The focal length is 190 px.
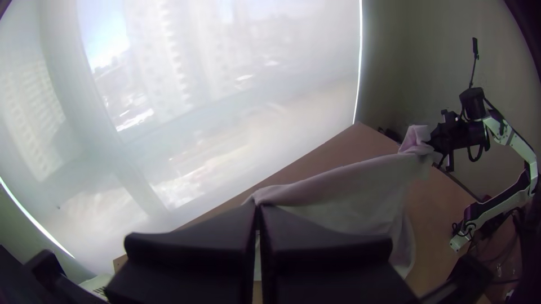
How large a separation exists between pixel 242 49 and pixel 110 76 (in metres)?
0.454

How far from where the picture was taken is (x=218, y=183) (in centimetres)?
88.6

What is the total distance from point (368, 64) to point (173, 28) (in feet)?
3.501

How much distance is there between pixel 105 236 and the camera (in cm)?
64.3

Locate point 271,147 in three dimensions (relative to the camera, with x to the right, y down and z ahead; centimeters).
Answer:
(7.3, -4.2, 93.9)

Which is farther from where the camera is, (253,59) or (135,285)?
(253,59)

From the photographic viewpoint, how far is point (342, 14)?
72.2 centimetres

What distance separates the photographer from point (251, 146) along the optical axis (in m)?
0.872

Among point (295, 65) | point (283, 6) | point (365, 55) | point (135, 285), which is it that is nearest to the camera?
point (135, 285)

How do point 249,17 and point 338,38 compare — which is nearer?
point 249,17

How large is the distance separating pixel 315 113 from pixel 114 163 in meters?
0.954

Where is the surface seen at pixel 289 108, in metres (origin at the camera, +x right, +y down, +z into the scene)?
(0.154, -0.218, 0.876)

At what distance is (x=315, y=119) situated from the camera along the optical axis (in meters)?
1.001

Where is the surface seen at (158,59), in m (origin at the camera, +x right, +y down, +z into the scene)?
(-0.301, -0.293, 0.486)

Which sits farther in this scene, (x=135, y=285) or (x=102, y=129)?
(x=102, y=129)

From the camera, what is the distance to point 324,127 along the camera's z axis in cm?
108.2

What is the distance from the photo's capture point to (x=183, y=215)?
87.0 cm

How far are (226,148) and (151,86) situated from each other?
0.401m

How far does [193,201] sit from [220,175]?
18.2 cm

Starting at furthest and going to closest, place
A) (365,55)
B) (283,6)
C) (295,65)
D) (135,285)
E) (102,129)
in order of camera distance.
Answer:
1. (365,55)
2. (295,65)
3. (283,6)
4. (102,129)
5. (135,285)

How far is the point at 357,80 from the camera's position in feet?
3.390

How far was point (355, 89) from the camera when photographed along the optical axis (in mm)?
1066

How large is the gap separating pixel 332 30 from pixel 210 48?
23.93 inches
